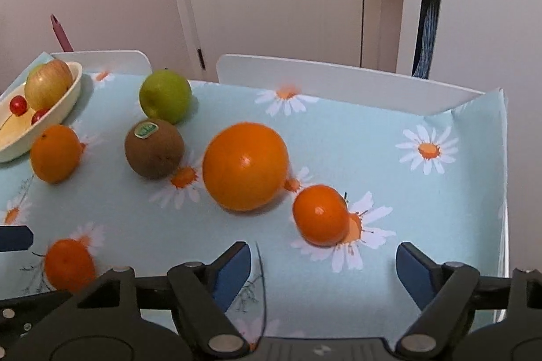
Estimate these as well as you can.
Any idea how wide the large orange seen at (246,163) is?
approximately 57 mm
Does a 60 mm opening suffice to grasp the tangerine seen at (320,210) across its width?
yes
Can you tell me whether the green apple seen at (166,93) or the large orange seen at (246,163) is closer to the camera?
the large orange
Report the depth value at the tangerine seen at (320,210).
approximately 188 mm
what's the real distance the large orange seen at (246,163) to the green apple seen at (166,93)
approximately 134 mm
